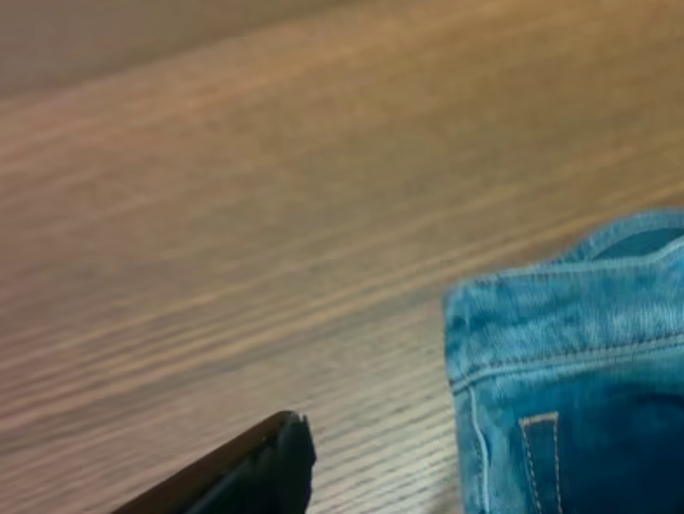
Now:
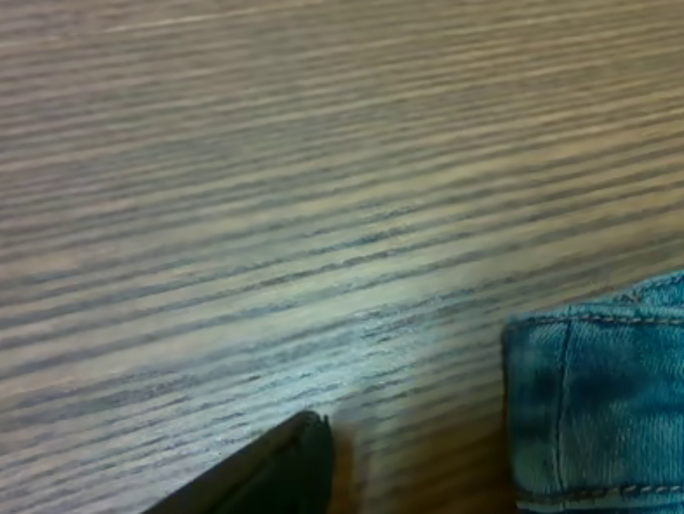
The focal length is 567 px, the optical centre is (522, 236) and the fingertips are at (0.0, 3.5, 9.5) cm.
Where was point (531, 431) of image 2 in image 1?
[452, 348]
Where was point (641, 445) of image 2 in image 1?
[501, 342]
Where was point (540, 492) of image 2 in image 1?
[457, 378]
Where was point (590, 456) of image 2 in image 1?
[476, 352]
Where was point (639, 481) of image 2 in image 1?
[500, 360]
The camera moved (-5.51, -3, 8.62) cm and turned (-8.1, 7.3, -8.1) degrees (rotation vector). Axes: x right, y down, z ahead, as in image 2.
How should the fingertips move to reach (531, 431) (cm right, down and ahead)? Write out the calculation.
In image 1: (452, 348)
Lens distortion: small
Without the rotation = (452, 348) rotated by (8.1, -7.3, 8.1) degrees = (369, 252)
Parallax in y = 252 - 431 = -179 px
Pixels from centre = 252 - 236 = 16 px
Depth = (focal length * move down - pixels from centre * move ahead) / parallax = (567 * (-3) - 16 * 8.62) / (-179) = (-1701 - 137.92) / (-179) = -1838.92 / (-179) = 10.3 cm
Right of the camera = (x - centre x) * depth / focal length = (531 - 522) * 10.3 / 567 = 0.2 cm
Down from the camera = (y - centre y) * depth / focal length = (431 - 236) * 10.3 / 567 = 3.5 cm
From the fingertips = (right, down, depth) - fingertips = (0.2, 3.5, 10.3) - (0.0, 3.5, 9.5) = (0.2, 0.0, 0.8) cm
If I closed now, would that point be between the fingertips? maybe
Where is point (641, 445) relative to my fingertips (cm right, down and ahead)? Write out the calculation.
In image 1: (501, 342)
Lens distortion: small
Without the rotation = (501, 342) rotated by (8.1, -7.3, 8.1) degrees = (420, 253)
Parallax in x = 420 - 641 = -221 px
Pixels from centre = 420 - 522 = -102 px
Depth = (focal length * move right - pixels from centre * move ahead) / parallax = (567 * (-5.51) - (-102) * 8.62) / (-221) = (-3124.17 - (-879.24)) / (-221) = -2244.93 / (-221) = 10.2 cm
Right of the camera = (x - centre x) * depth / focal length = (641 - 522) * 10.2 / 567 = 2.1 cm
Down from the camera = (y - centre y) * depth / focal length = (445 - 236) * 10.2 / 567 = 3.8 cm
From the fingertips = (right, down, depth) - fingertips = (2.1, 3.8, 10.2) - (0.0, 3.5, 9.5) = (2.1, 0.3, 0.7) cm
If I closed now, would that point be between the fingertips? maybe
